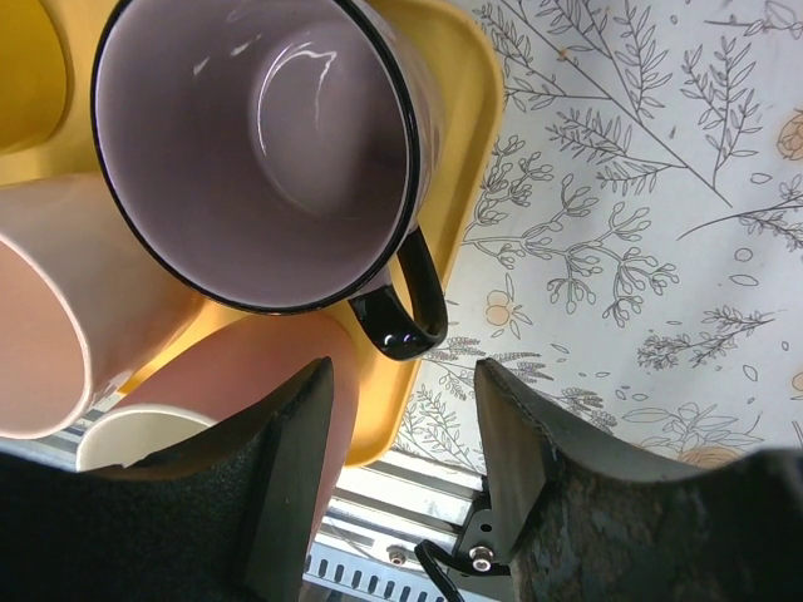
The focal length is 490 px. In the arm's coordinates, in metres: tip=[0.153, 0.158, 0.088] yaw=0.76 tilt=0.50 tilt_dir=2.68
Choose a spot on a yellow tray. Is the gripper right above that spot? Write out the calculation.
Yellow tray: pixel (456, 49)
Going straight down, the gripper lands at: (410, 351)
Error right in the picture ≈ 0.006 m
Error up in the picture ≈ 0.092 m
Picture right, in the arm's axes = (cos(yaw), sin(yaw)) = (cos(0.76), sin(0.76)) = (0.725, 0.689)
Picture up, in the arm's axes = (-sin(yaw), cos(yaw)) = (-0.689, 0.725)
Move = error right * picture right + error up * picture up = 0.006 * (0.725, 0.689) + 0.092 * (-0.689, 0.725) = (-0.059, 0.071) m
New position = tip + move = (0.153, 0.158) + (-0.059, 0.071) = (0.094, 0.229) m
Length of the move = sqrt((-0.059)^2 + 0.071^2) = 0.092 m
Lined up (within 0.02 m)? 0.092 >= 0.02, so no
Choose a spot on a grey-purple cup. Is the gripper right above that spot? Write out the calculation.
Grey-purple cup: pixel (269, 131)
Going straight down, the gripper lands at: (410, 351)
Error right in the picture ≈ -0.063 m
Error up in the picture ≈ 0.064 m
Picture right, in the arm's axes = (cos(yaw), sin(yaw)) = (cos(0.76), sin(0.76)) = (0.725, 0.689)
Picture up, in the arm's axes = (-sin(yaw), cos(yaw)) = (-0.689, 0.725)
Move = error right * picture right + error up * picture up = -0.063 * (0.725, 0.689) + 0.064 * (-0.689, 0.725) = (-0.090, 0.003) m
New position = tip + move = (0.153, 0.158) + (-0.090, 0.003) = (0.063, 0.161) m
Length of the move = sqrt((-0.090)^2 + 0.003^2) = 0.090 m
Lined up (within 0.02 m)? 0.090 >= 0.02, so no
